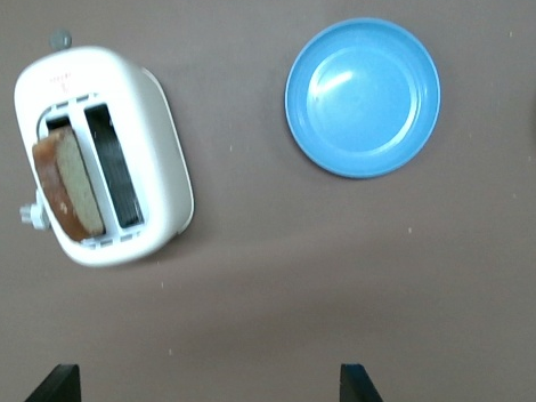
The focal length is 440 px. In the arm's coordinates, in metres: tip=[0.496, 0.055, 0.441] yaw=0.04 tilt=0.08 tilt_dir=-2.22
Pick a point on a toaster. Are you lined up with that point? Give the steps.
Toaster: at (88, 90)
Spot straight below the gripper: (248, 203)
Error right in the picture ≈ -0.153 m
Error up in the picture ≈ 0.138 m
Picture right, in the arm's axes = (cos(yaw), sin(yaw)) = (cos(0.04), sin(0.04)) = (0.999, 0.040)
Picture up, in the arm's axes = (-sin(yaw), cos(yaw)) = (-0.040, 0.999)
Move = error right × picture right + error up × picture up = -0.153 × (0.999, 0.040) + 0.138 × (-0.040, 0.999) = (-0.158, 0.132) m
Target = tip + move = (0.496, 0.055) + (-0.158, 0.132) = (0.338, 0.187) m
Distance to move = √((-0.158)² + 0.132²) = 0.206 m
Lined up (within 0.02 m)? 0.206 ≥ 0.02, so no
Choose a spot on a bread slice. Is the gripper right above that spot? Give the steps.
Bread slice: at (57, 155)
Spot straight below the gripper: (248, 203)
Error right in the picture ≈ -0.162 m
Error up in the picture ≈ 0.077 m
Picture right, in the arm's axes = (cos(yaw), sin(yaw)) = (cos(0.04), sin(0.04)) = (0.999, 0.040)
Picture up, in the arm's axes = (-sin(yaw), cos(yaw)) = (-0.040, 0.999)
Move = error right × picture right + error up × picture up = -0.162 × (0.999, 0.040) + 0.077 × (-0.040, 0.999) = (-0.165, 0.070) m
Target = tip + move = (0.496, 0.055) + (-0.165, 0.070) = (0.331, 0.125) m
Distance to move = √((-0.165)² + 0.070²) = 0.179 m
Lined up (within 0.02 m)? 0.179 ≥ 0.02, so no
